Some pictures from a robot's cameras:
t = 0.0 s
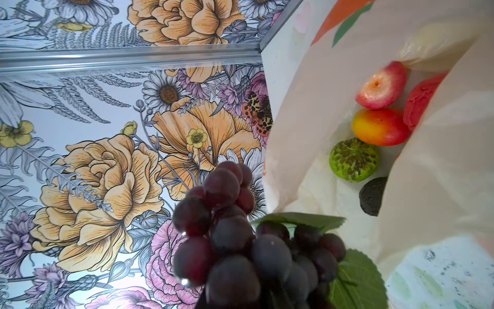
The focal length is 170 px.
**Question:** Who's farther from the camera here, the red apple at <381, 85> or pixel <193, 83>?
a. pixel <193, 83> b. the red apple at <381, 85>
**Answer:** a

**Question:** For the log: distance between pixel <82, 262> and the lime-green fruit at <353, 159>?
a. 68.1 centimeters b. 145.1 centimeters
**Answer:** a

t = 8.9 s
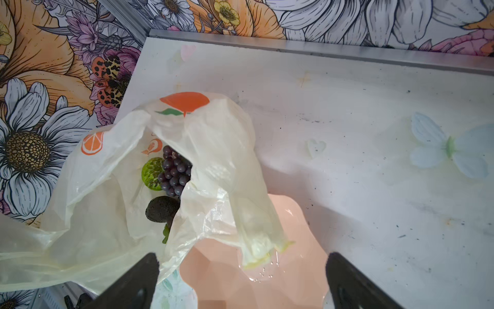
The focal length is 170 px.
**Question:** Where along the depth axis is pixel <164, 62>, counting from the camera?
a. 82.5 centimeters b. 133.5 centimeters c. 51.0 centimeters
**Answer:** c

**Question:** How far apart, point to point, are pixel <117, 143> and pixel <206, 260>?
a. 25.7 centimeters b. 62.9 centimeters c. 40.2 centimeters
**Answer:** a

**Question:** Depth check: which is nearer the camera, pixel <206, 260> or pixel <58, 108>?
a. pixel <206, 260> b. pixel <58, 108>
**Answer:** a

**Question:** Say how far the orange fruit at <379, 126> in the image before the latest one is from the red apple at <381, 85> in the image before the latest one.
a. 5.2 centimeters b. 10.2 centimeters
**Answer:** a

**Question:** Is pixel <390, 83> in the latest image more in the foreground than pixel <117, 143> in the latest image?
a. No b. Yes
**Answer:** a

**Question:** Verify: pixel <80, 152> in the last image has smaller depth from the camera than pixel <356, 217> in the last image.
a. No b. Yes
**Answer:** b

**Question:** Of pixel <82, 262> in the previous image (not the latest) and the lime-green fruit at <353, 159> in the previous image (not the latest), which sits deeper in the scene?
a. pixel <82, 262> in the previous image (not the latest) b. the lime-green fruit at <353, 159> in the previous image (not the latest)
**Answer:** a

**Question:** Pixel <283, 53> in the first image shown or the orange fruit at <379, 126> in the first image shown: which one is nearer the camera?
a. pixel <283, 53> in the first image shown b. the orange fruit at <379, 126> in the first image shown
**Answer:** b

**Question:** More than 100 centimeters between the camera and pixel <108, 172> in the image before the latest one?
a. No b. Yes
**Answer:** a

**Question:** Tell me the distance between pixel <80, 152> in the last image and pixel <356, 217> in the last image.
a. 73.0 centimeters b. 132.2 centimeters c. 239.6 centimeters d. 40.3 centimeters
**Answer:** d

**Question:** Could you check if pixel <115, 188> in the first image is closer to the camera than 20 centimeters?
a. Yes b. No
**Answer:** b

